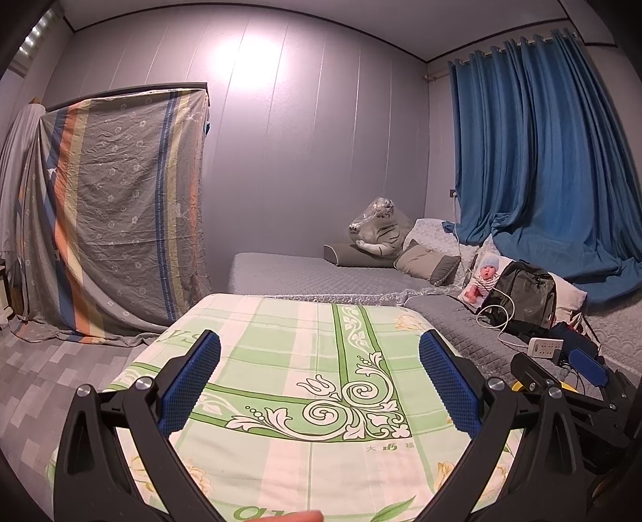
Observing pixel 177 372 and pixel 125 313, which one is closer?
pixel 177 372

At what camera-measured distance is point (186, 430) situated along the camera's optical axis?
0.245 meters

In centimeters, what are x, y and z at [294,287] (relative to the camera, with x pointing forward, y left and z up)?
(131.3, 14.3, -14.1)

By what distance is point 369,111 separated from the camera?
2.096m

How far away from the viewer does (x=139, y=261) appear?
1218 millimetres

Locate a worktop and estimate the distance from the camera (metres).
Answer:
(288,361), 0.468 metres

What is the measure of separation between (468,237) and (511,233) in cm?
37.7

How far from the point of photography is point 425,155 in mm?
2442

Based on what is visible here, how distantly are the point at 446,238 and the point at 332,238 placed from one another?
1.017 m

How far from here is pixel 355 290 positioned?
138.0cm

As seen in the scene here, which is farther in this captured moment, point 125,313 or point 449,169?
point 449,169

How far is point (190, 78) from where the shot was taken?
1.462 m

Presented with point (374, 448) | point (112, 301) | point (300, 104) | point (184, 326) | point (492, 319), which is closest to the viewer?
point (374, 448)

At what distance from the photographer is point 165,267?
1294 mm

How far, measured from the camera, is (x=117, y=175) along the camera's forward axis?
105.2 cm

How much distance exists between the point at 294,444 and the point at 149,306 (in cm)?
147.4

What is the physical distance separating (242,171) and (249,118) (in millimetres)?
472

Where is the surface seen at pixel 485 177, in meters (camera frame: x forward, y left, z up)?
(1.635, -1.366, 0.692)
